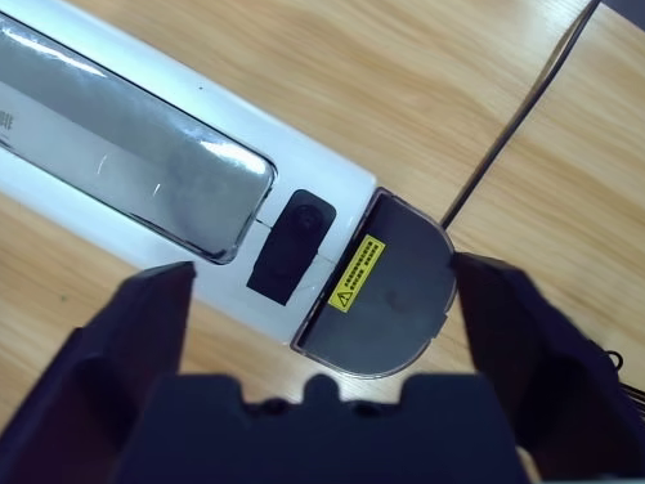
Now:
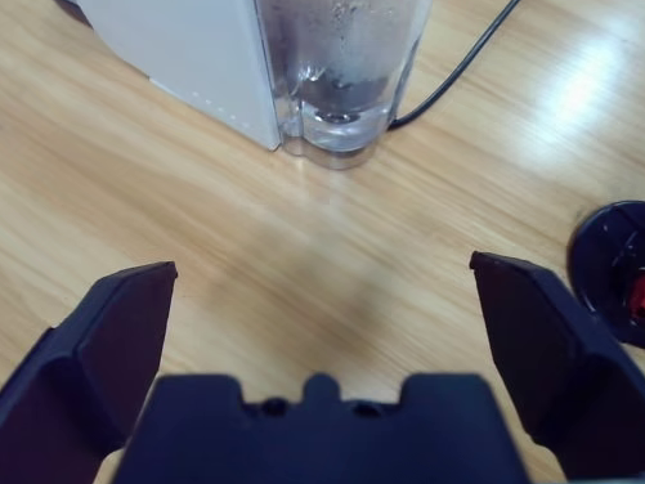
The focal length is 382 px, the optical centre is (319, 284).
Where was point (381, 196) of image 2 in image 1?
hidden
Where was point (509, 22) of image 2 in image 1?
[489, 169]
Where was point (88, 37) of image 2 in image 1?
hidden
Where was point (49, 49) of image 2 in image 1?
hidden
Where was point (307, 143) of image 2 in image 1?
hidden
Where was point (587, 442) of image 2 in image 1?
on the gripper
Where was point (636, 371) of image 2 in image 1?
on the gripper
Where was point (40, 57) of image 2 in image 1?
hidden
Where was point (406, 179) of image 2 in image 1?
hidden
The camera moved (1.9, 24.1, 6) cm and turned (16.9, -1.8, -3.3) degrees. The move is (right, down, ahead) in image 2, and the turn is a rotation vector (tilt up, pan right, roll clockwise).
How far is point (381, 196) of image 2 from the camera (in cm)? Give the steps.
Same point in image 1: hidden, so can't triangulate
Depth by eye ≈ 29.4 cm
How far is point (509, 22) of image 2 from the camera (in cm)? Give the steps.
Same point in image 1: (489, 169)
Lens distortion: small
Without the rotation = (489, 169) rotated by (-16.9, 1.8, 3.3) degrees = (500, 294)
Parallax in y = 294 - 22 = 272 px
Pixels from centre = 294 - 284 = 10 px
Depth = (focal length * move down - pixels from centre * move ahead) / parallax = (382 * 24.1 - 10 * 6) / 272 = (9206.2 - 60) / 272 = 9146.2 / 272 = 33.6 cm
